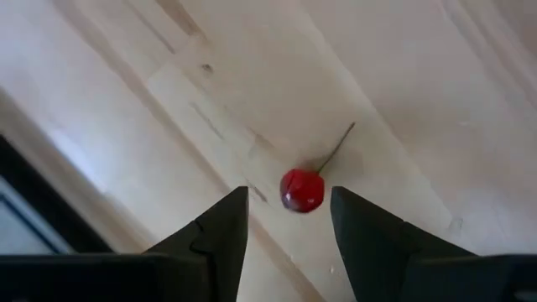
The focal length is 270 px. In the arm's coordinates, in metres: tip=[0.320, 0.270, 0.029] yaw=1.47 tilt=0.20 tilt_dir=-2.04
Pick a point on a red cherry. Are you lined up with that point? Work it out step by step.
Red cherry: at (303, 190)
Spot straight below the gripper: (301, 177)
Error right in the image ≈ 0.002 m
Error up in the image ≈ -0.006 m
Image right, in the arm's axes = (cos(yaw), sin(yaw)) = (cos(1.47), sin(1.47)) = (0.101, 0.995)
Image up, in the arm's axes = (-sin(yaw), cos(yaw)) = (-0.995, 0.101)
Move = error right × image right + error up × image up = 0.002 × (0.101, 0.995) + (-0.006) × (-0.995, 0.101) = (0.006, 0.001) m
Target = tip + move = (0.320, 0.270) + (0.006, 0.001) = (0.326, 0.271) m
Distance to move = √(0.006² + 0.001²) = 0.006 m
Lined up (within 0.02 m)? 0.006 < 0.02, so yes
